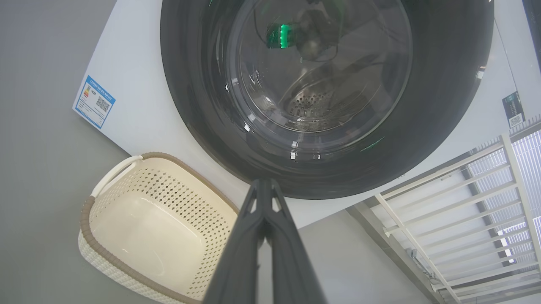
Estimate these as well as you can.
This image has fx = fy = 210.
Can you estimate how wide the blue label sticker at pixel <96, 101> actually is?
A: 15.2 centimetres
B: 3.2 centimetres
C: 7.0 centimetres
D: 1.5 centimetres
C
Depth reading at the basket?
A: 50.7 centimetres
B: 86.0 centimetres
A
